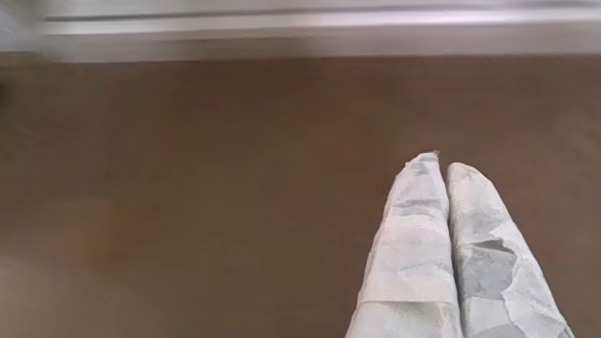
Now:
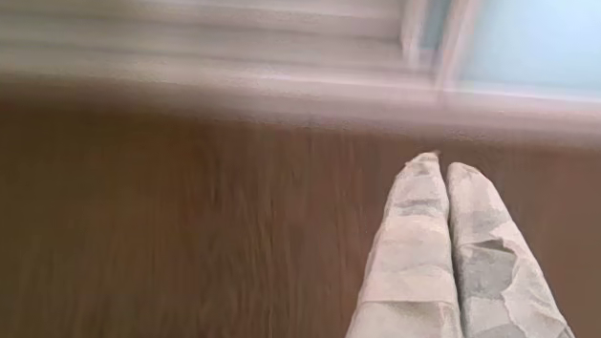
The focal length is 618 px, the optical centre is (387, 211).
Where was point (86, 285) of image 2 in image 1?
[296, 208]
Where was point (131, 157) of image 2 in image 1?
[326, 101]
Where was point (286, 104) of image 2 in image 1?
[456, 44]
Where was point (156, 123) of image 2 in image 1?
[345, 71]
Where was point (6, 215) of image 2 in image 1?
[232, 154]
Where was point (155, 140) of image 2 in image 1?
[345, 86]
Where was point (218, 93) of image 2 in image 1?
[397, 38]
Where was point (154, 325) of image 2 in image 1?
[352, 240]
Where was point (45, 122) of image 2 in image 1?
[257, 77]
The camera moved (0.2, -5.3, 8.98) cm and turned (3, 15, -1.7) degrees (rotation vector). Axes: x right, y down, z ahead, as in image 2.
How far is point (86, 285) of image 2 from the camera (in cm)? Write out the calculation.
Same point in image 1: (296, 208)
Lens distortion: small
Corrected for the turn = (296, 208) rotated by (-3, -15, 1.7) degrees = (119, 236)
Disparity in y = 236 − 285 = -49 px
Pixels from centre = 236 − 211 = 25 px
Depth = (focal length × move down − pixels from centre × move ahead) ÷ disparity = (618 × (-5.3) − 25 × 8.98) ÷ (-49) = (-3275.4 − 224.5) ÷ (-49) = -3499.9 ÷ (-49) = 71.4 cm
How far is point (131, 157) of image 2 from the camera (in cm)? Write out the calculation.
Same point in image 1: (326, 101)
Lens distortion: small
Corrected for the turn = (326, 101) rotated by (-3, -15, 1.7) degrees = (159, 124)
Disparity in y = 124 − 157 = -33 px
Pixels from centre = 124 − 211 = -87 px
Depth = (focal length × move down − pixels from centre × move ahead) ÷ disparity = (618 × (-5.3) − (-87) × 8.98) ÷ (-33) = (-3275.4 − (-781.26)) ÷ (-33) = -2494.14 ÷ (-33) = 75.6 cm
